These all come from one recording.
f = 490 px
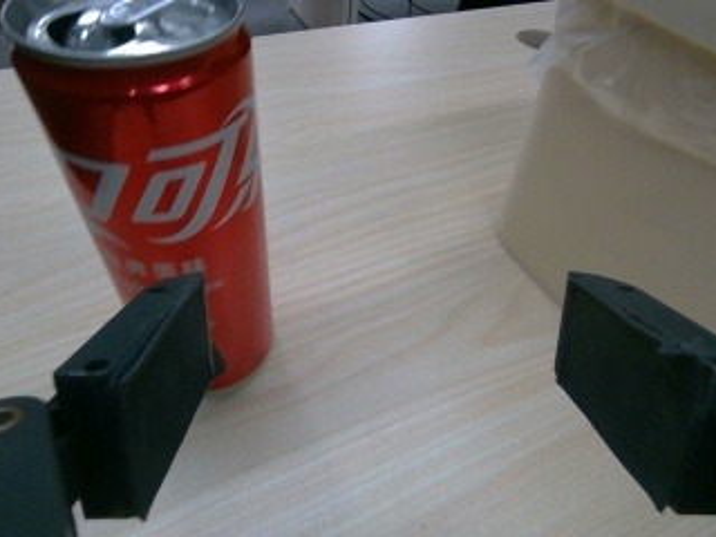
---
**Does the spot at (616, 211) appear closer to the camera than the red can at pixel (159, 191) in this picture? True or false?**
false

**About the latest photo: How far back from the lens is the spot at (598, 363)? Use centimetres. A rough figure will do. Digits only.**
9

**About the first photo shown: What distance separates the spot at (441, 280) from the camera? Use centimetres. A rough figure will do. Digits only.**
26

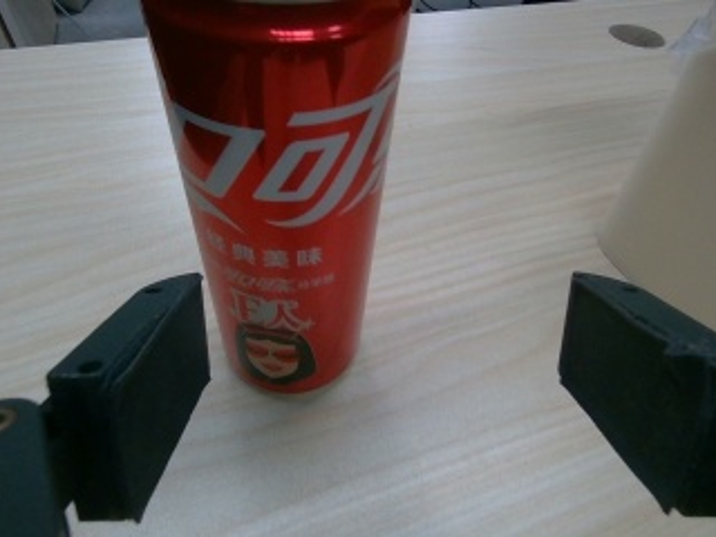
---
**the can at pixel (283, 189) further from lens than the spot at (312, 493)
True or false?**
false

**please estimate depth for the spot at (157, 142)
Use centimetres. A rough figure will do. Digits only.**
29

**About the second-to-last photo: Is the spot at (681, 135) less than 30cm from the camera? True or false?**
true

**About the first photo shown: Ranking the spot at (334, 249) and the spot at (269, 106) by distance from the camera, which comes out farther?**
spot at (269, 106)

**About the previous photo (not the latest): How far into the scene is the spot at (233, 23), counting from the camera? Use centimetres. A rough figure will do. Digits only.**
11

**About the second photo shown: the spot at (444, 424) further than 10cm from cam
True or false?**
true

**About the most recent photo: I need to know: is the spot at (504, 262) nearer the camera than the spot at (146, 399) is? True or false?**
false

